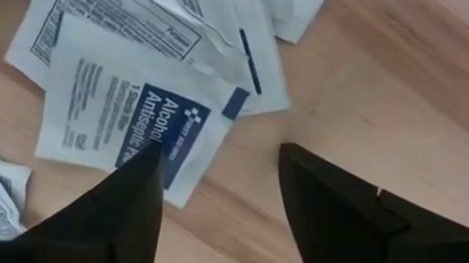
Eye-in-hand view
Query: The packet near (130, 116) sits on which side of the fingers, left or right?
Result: left
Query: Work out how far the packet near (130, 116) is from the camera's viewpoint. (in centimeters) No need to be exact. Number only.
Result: 11
